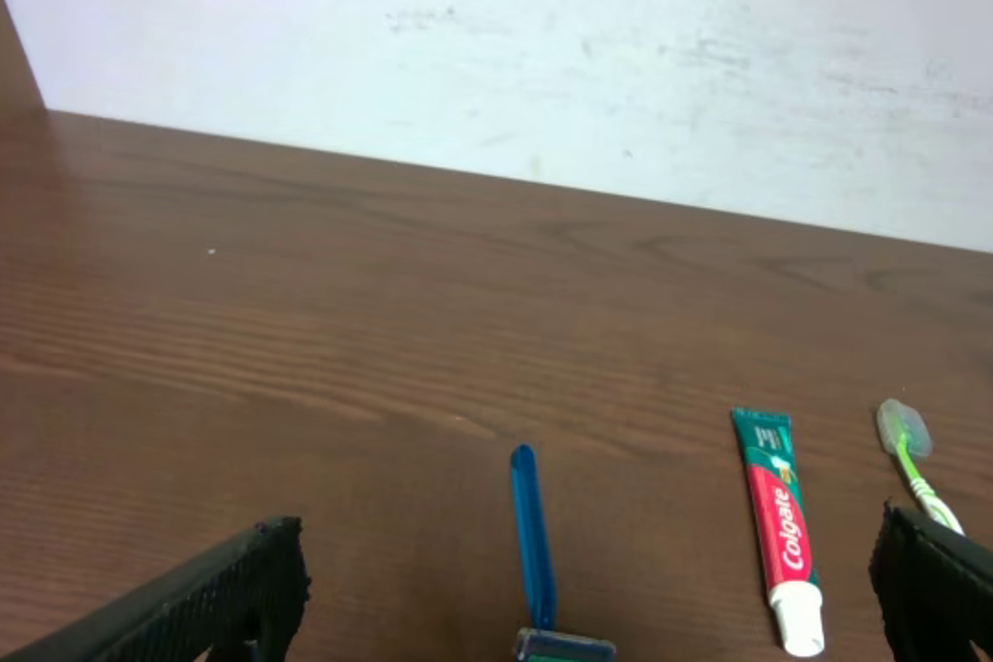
Question: What's the remaining forward stroke to the green toothbrush, in meters?
Answer: about 0.214 metres

Question: Whether the green toothbrush is to the gripper's right. Reply YES or NO.
Answer: YES

Question: In order to align with the toothpaste tube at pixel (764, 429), should the arm translate left or right?
Answer: right

Question: how far in front of the tool tip is the toothpaste tube, along the approach
[meters]
Answer: about 0.209 metres

